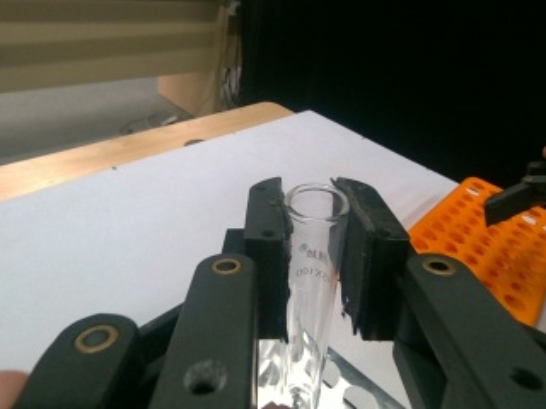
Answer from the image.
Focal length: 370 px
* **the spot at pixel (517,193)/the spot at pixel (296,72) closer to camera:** spot at pixel (517,193)
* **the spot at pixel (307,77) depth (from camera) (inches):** 58.8
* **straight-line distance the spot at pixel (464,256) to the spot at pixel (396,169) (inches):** 9.7
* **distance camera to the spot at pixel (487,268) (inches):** 13.5
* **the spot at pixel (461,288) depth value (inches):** 2.6
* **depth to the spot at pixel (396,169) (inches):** 22.6
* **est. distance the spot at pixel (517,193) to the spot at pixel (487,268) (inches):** 3.3
